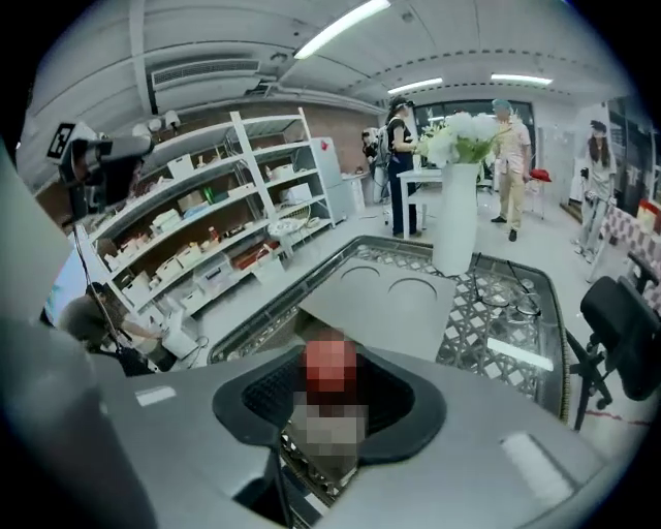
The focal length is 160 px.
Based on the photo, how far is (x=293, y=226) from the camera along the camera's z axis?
1.818 meters

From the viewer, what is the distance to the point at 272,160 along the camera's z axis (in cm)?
222.2

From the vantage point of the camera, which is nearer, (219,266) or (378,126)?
(219,266)

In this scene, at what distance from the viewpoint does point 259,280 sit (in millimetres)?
1897

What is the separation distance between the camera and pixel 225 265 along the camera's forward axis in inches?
67.83

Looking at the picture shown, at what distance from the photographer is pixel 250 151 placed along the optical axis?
147.8 cm

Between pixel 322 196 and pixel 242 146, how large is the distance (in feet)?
4.545

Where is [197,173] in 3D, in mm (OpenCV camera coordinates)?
(-1366, -963, 1180)

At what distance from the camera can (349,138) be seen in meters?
3.331

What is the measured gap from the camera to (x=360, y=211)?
3.289 meters

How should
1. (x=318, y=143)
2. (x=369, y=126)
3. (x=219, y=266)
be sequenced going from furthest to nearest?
(x=369, y=126) > (x=318, y=143) > (x=219, y=266)

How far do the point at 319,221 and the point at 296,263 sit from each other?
0.946 metres

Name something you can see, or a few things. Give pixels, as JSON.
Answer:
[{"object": "bottle", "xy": [332, 365]}]

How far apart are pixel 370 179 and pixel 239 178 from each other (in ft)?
9.438

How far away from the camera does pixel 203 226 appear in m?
1.810

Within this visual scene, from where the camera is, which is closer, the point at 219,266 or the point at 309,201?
the point at 219,266

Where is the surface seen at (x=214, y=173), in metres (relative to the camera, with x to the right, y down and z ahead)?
(-1.456, -1.173, 1.525)

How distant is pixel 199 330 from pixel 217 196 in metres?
1.580
